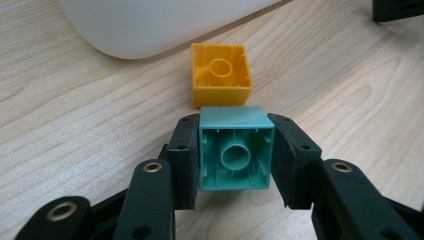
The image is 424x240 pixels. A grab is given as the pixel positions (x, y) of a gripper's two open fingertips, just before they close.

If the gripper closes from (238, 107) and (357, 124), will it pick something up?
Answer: No

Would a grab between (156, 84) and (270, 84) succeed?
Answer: Yes

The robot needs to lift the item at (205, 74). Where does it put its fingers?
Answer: [[171, 84], [258, 85]]

